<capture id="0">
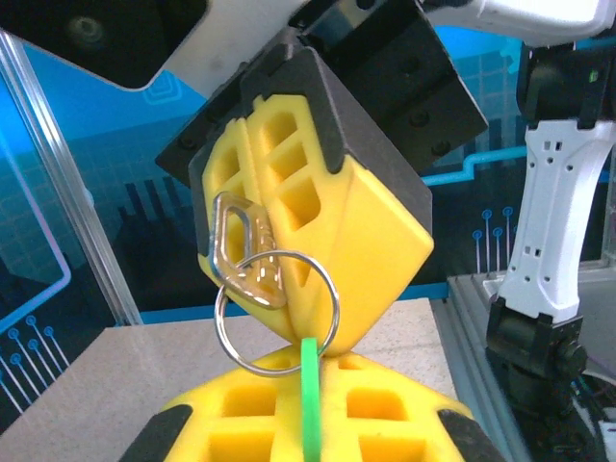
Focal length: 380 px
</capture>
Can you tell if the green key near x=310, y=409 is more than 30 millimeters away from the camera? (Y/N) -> Y.
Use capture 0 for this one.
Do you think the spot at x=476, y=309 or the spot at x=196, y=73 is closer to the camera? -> The spot at x=196, y=73.
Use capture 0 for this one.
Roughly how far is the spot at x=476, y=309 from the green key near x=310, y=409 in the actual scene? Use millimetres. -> 661 millimeters.
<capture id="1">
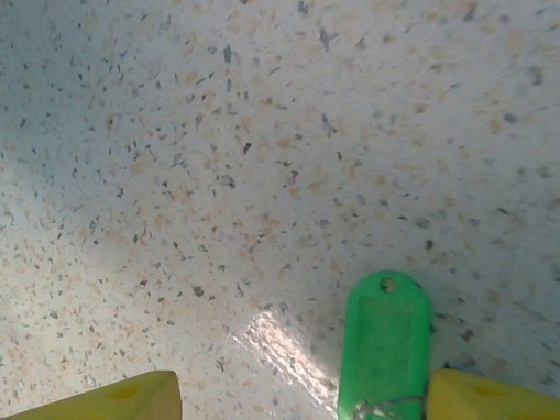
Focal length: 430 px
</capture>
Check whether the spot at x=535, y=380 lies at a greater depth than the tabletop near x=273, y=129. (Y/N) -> N.
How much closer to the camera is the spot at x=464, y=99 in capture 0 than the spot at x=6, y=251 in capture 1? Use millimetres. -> 61 millimeters.
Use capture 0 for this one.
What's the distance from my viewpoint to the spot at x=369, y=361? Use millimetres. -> 82 millimeters.
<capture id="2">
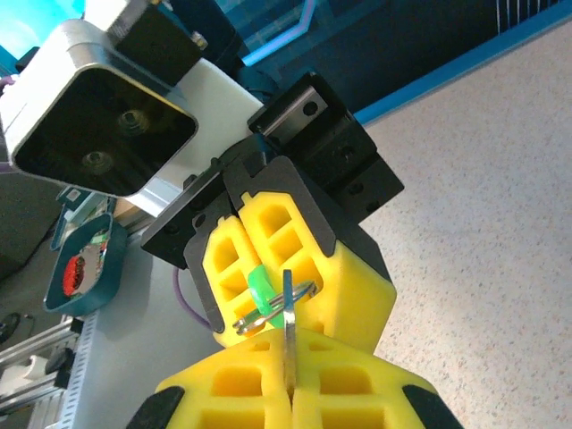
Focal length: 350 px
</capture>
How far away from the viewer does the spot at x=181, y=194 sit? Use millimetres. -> 150 millimeters.
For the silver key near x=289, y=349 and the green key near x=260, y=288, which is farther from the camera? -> The green key.
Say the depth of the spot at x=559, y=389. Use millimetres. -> 339 millimeters.
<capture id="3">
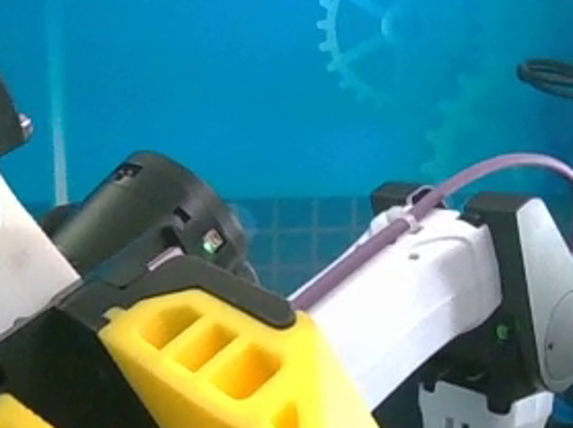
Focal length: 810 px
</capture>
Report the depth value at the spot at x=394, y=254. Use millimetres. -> 373 millimeters.
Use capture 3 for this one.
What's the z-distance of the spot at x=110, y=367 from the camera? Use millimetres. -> 161 millimeters.
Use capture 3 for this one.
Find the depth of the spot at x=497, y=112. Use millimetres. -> 764 millimeters.
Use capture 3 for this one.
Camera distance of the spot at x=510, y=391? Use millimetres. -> 408 millimeters.
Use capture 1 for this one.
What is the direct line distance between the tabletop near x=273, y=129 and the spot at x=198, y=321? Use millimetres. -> 65 millimeters.
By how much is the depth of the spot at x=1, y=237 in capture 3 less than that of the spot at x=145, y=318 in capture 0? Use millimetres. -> 729 millimeters.
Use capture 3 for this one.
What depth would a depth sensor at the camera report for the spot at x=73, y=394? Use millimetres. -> 164 millimeters.
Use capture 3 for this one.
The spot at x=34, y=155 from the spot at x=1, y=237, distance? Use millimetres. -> 567 millimeters.
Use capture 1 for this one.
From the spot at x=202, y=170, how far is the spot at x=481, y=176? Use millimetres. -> 81 millimeters.
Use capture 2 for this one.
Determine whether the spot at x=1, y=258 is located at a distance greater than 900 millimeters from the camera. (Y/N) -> Y.
